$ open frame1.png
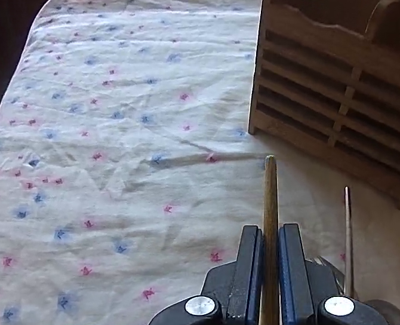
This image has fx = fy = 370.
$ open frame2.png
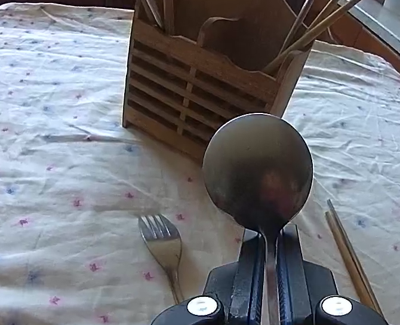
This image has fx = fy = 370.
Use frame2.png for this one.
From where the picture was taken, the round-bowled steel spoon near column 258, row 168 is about 10.8 cm away.
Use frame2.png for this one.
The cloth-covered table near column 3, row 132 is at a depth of 32.4 cm.
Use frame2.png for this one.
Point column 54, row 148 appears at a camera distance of 32.6 cm.
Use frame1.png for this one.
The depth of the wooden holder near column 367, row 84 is 20.5 cm.
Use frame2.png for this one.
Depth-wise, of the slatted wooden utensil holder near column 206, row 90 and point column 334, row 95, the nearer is the slatted wooden utensil holder near column 206, row 90.
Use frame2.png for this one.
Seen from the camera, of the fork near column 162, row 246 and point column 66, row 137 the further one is point column 66, row 137.
